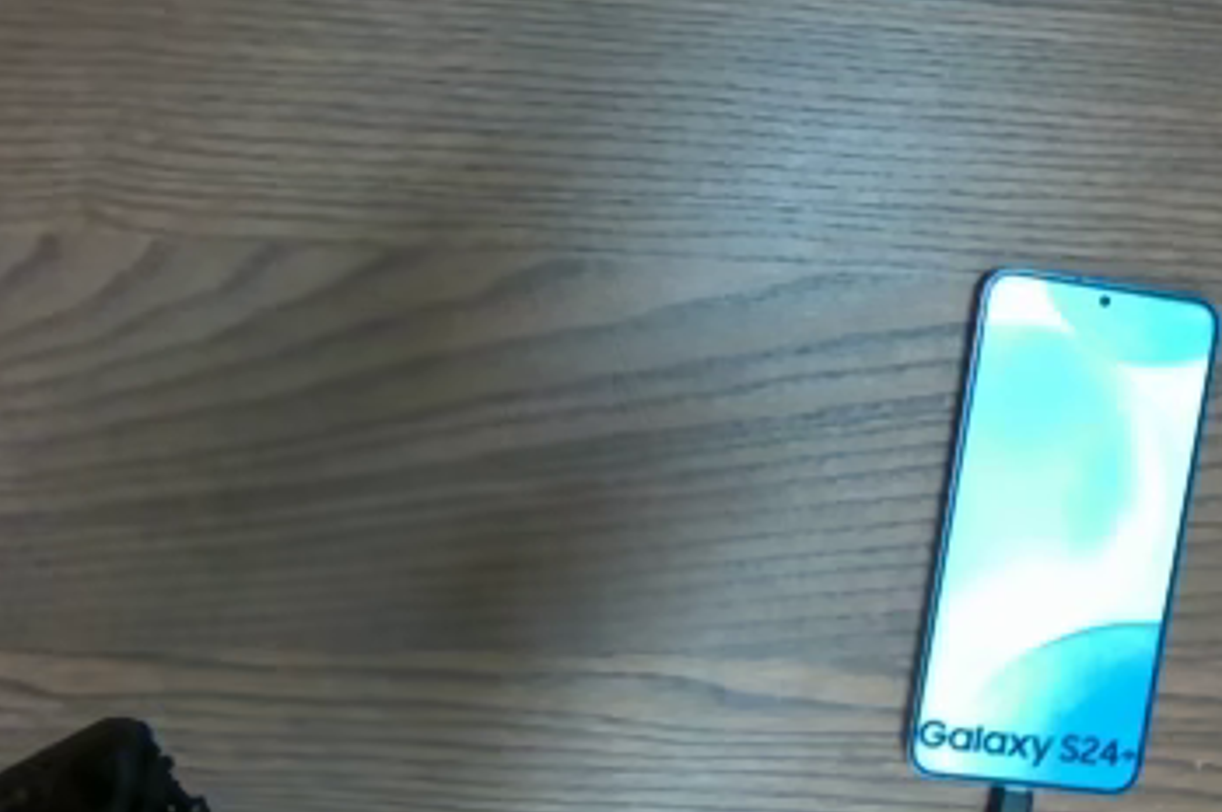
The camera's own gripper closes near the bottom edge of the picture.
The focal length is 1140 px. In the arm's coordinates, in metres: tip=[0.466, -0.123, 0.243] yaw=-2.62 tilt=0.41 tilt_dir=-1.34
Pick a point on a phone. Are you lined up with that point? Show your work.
Phone: pixel (1094, 351)
Going straight down, the gripper lands at: (622, 440)
Offset right in the picture ≈ 0.140 m
Offset up in the picture ≈ 0.028 m
Picture right, in the arm's axes = (cos(yaw), sin(yaw)) = (cos(-2.62), sin(-2.62)) = (-0.867, -0.498)
Picture up, in the arm's axes = (-sin(yaw), cos(yaw)) = (0.498, -0.867)
Move = offset right × picture right + offset up × picture up = 0.140 × (-0.867, -0.498) + 0.028 × (0.498, -0.867) = (-0.107, -0.094) m
New position = tip + move = (0.466, -0.123) + (-0.107, -0.094) = (0.359, -0.217) m
Distance to move = √((-0.107)² + (-0.094)²) = 0.142 m
Lined up (within 0.02 m)? 0.142 ≥ 0.02, so no
